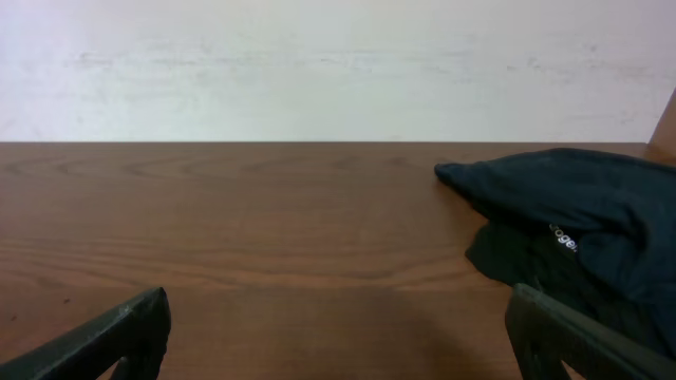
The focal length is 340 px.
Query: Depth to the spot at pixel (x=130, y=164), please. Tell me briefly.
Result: 55.0 cm or so.
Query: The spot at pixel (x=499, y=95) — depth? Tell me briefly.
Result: It's roughly 57.3 cm from the lens.
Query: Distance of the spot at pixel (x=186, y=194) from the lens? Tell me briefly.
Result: Its depth is about 46.9 cm.
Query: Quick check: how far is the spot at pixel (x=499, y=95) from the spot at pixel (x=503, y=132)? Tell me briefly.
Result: 6.9 cm
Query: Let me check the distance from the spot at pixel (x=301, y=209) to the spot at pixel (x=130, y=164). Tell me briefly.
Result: Best guess: 31.6 cm.
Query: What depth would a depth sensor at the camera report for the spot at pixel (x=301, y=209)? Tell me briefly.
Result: That's 43.7 cm.
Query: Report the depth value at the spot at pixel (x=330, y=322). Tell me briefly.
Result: Roughly 28.9 cm from the viewpoint.
